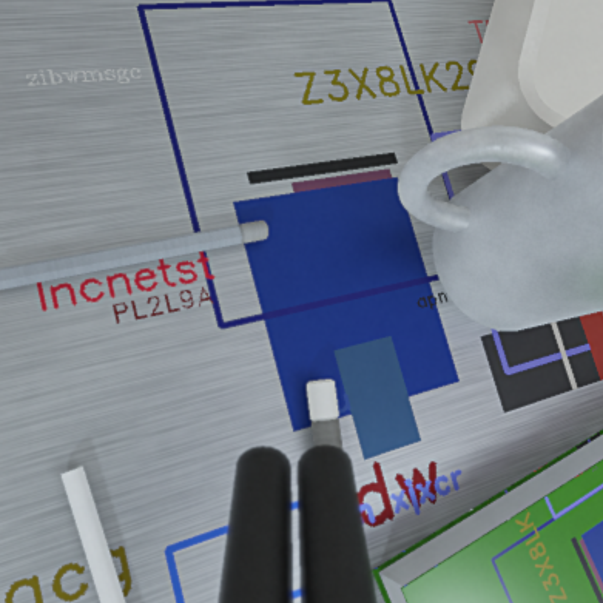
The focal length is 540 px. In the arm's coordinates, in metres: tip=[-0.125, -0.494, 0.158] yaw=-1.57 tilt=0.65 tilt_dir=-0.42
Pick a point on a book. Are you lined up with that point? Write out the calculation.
Book: pixel (576, 594)
Where the gripper would land if lowered straight down: (216, 446)
Offset right in the image ≈ 0.123 m
Offset up in the image ≈ -0.053 m
Image right, in the arm's axes = (cos(yaw), sin(yaw)) = (cos(-1.57), sin(-1.57)) = (0.001, -1.000)
Image up, in the arm's axes = (-sin(yaw), cos(yaw)) = (1.000, 0.001)
Move = offset right · image right + offset up · image up = 0.123 · (0.001, -1.000) + (-0.053) · (1.000, 0.001) = (-0.053, -0.123) m
Goal = tip + move = (-0.125, -0.494) + (-0.053, -0.123) = (-0.178, -0.617) m
Length of the move = √((-0.053)² + (-0.123)²) = 0.134 m
Lined up (within 0.02 m)? 0.134 ≥ 0.02, so no
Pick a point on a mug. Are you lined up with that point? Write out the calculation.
Mug: pixel (577, 205)
Where the gripper would land if lowered straight down: (216, 446)
Offset right in the image ≈ 0.092 m
Offset up in the image ≈ 0.067 m
Image right, in the arm's axes = (cos(yaw), sin(yaw)) = (cos(-1.57), sin(-1.57)) = (0.001, -1.000)
Image up, in the arm's axes = (-sin(yaw), cos(yaw)) = (1.000, 0.001)
Move = offset right · image right + offset up · image up = 0.092 · (0.001, -1.000) + 0.067 · (1.000, 0.001) = (0.067, -0.092) m
Goal = tip + move = (-0.125, -0.494) + (0.067, -0.092) = (-0.058, -0.586) m
Length of the move = √(0.067² + (-0.092)²) = 0.114 m
Lined up (within 0.02 m)? 0.114 ≥ 0.02, so no
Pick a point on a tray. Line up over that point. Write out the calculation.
Tray: pixel (599, 5)
Where the gripper would land if lowered straight down: (216, 446)
Offset right in the image ≈ 0.197 m
Offset up in the image ≈ 0.215 m
Image right, in the arm's axes = (cos(yaw), sin(yaw)) = (cos(-1.57), sin(-1.57)) = (0.001, -1.000)
Image up, in the arm's axes = (-sin(yaw), cos(yaw)) = (1.000, 0.001)
Move = offset right · image right + offset up · image up = 0.197 · (0.001, -1.000) + 0.215 · (1.000, 0.001) = (0.215, -0.197) m
Goal = tip + move = (-0.125, -0.494) + (0.215, -0.197) = (0.090, -0.691) m
Length of the move = √(0.215² + (-0.197)²) = 0.292 m
Lined up already (within 0.02 m)? 0.292 ≥ 0.02, so no
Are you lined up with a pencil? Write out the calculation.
Pencil: pixel (113, 258)
Where the gripper would land if lowered straight down: (216, 446)
Offset right in the image ≈ -0.036 m
Offset up in the image ≈ 0.063 m
Image right, in the arm's axes = (cos(yaw), sin(yaw)) = (cos(-1.57), sin(-1.57)) = (0.001, -1.000)
Image up, in the arm's axes = (-sin(yaw), cos(yaw)) = (1.000, 0.001)
Move = offset right · image right + offset up · image up = -0.036 · (0.001, -1.000) + 0.063 · (1.000, 0.001) = (0.063, 0.036) m
Goal = tip + move = (-0.125, -0.494) + (0.063, 0.036) = (-0.062, -0.458) m
Length of the move = √(0.063² + 0.036²) = 0.073 m
Lined up (within 0.02 m)? 0.073 ≥ 0.02, so no
